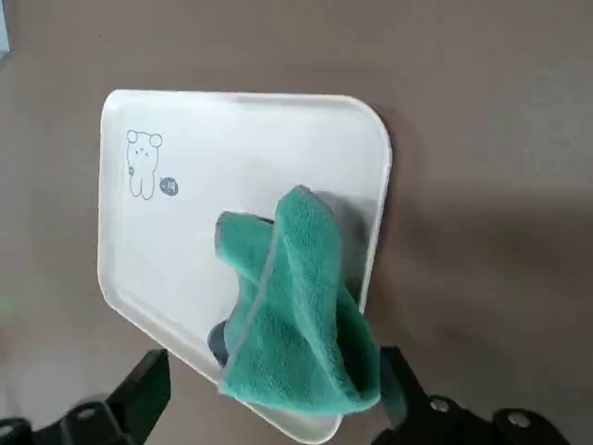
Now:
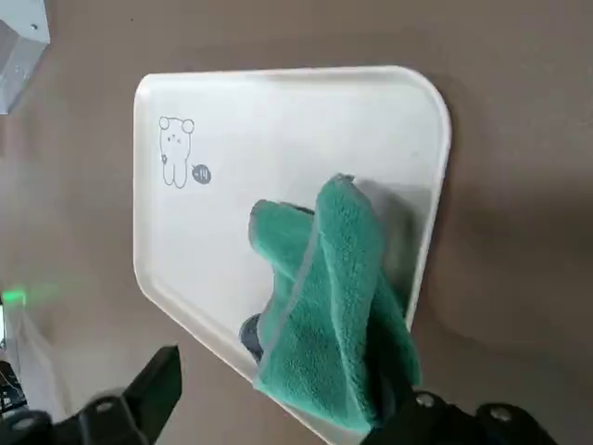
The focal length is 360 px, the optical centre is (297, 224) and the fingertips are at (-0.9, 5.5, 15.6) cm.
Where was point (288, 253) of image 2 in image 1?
[252, 259]
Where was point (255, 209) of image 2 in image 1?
[220, 220]
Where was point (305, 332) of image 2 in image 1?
[269, 332]
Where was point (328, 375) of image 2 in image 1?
[292, 369]
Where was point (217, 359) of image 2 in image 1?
[185, 365]
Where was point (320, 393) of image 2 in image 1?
[284, 386]
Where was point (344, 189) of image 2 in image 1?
[306, 198]
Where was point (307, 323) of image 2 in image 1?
[270, 324]
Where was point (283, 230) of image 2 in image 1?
[247, 238]
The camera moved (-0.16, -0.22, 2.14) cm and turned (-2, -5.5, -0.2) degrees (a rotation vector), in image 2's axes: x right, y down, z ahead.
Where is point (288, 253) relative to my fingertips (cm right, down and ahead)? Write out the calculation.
In image 1: (252, 259)
Lens distortion: small
Without the rotation = (252, 259) rotated by (2, 5.5, 0.2) degrees = (287, 246)
Shift in y = 246 - 253 = -7 px, too small to triangulate
Depth ≈ 20.0 cm
Right of the camera = (x - centre x) · depth / focal length = (288 - 297) · 20.0 / 360 = -0.5 cm
Down from the camera = (y - centre y) · depth / focal length = (253 - 224) · 20.0 / 360 = 1.6 cm
From the fingertips = (right, down, depth) - fingertips = (-0.5, 1.6, 20.0) - (-0.9, 5.5, 15.6) = (0.4, -3.9, 4.4) cm
Would closing now pinch that exact spot? no
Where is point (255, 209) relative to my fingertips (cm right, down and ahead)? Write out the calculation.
In image 1: (220, 220)
Lens distortion: small
Without the rotation = (220, 220) rotated by (2, 5.5, 0.2) degrees = (255, 207)
Shift in y = 207 - 209 = -2 px, too small to triangulate
Depth ≈ 22.0 cm
Right of the camera = (x - centre x) · depth / focal length = (255 - 297) · 22.0 / 360 = -2.6 cm
Down from the camera = (y - centre y) · depth / focal length = (209 - 224) · 22.0 / 360 = -0.9 cm
From the fingertips = (right, down, depth) - fingertips = (-2.6, -0.9, 22.0) - (-0.9, 5.5, 15.6) = (-1.7, -6.4, 6.4) cm
Would closing now pinch that exact spot? no
